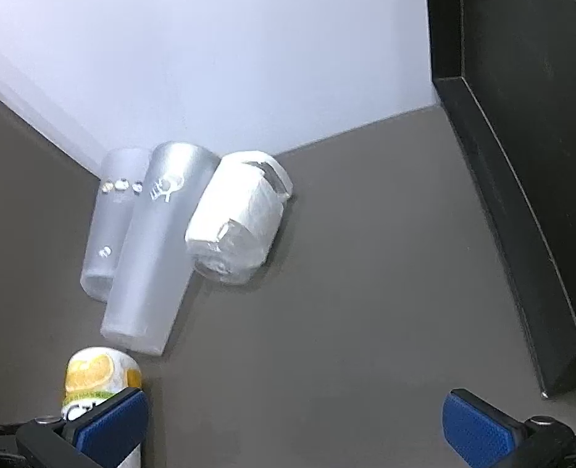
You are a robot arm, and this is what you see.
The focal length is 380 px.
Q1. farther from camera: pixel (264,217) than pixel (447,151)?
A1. Nope

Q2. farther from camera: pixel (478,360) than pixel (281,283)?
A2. Nope

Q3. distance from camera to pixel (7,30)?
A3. 35.6 centimetres or so.

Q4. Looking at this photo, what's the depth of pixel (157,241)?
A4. Around 37.1 centimetres.

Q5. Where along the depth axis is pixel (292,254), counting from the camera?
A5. Its depth is about 41.2 centimetres.

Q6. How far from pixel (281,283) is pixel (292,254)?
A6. roughly 3.9 centimetres

